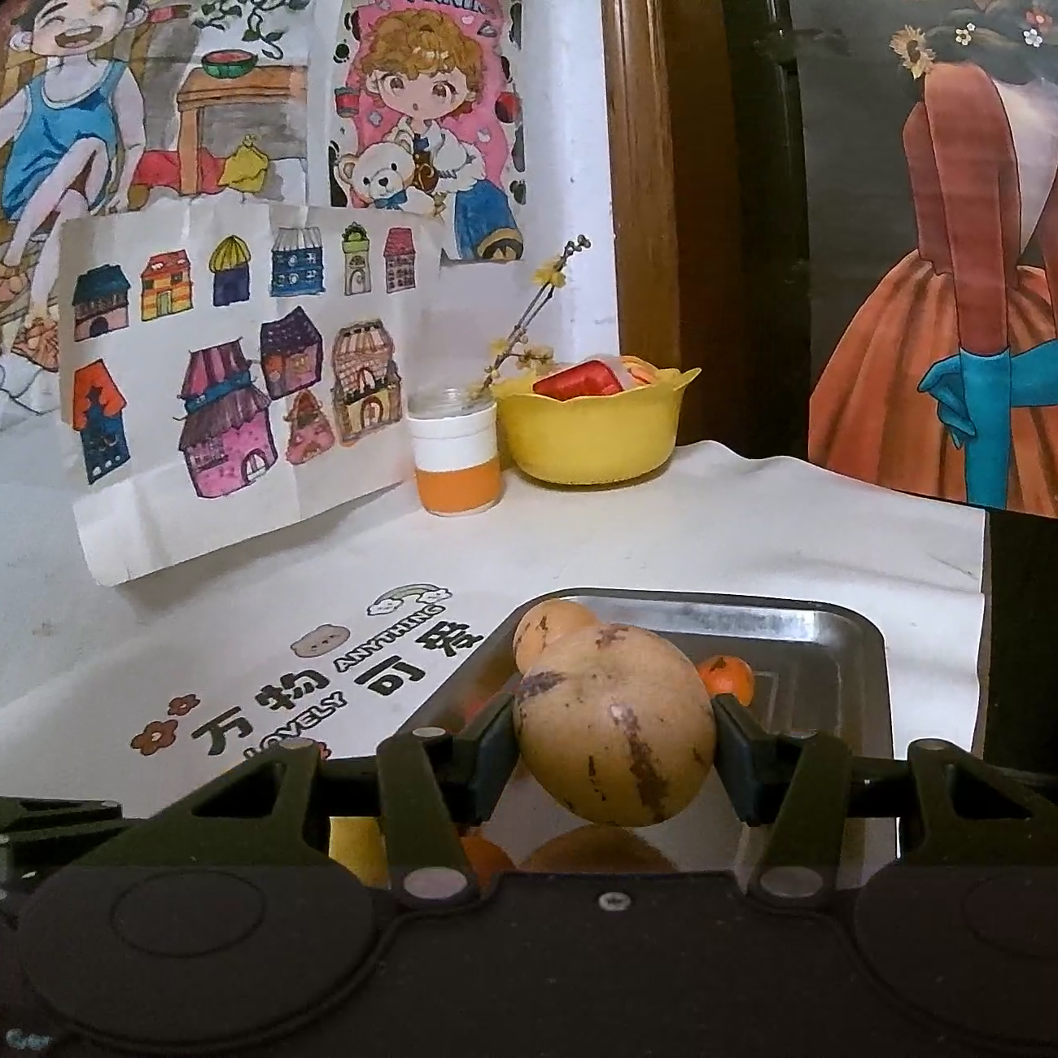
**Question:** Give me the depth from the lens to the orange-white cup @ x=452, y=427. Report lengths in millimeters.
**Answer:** Around 495 mm.

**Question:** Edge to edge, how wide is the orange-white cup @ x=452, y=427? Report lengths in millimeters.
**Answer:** Around 77 mm.

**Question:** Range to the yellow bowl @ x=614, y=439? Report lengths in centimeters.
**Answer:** Around 53.6 cm.

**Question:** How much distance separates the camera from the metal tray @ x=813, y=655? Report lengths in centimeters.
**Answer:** Around 30.1 cm.

